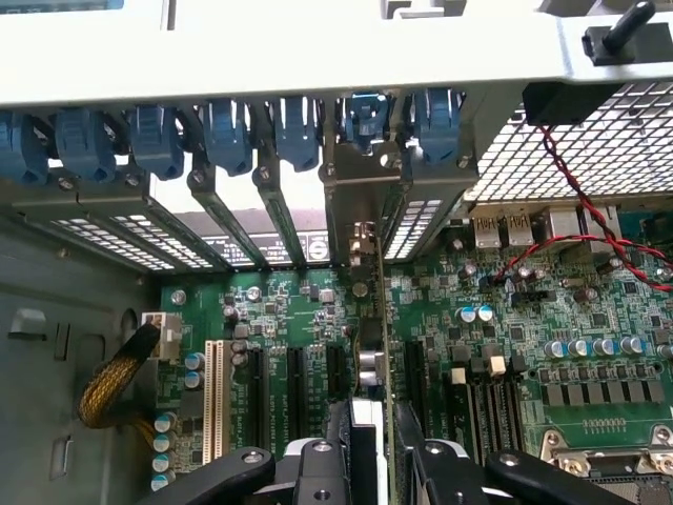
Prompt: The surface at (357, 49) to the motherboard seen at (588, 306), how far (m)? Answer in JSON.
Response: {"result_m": 0.204}

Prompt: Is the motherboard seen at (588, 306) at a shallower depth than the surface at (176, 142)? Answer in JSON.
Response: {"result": false}

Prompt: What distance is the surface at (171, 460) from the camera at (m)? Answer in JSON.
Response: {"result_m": 0.203}

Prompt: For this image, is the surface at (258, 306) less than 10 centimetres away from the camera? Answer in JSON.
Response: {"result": false}

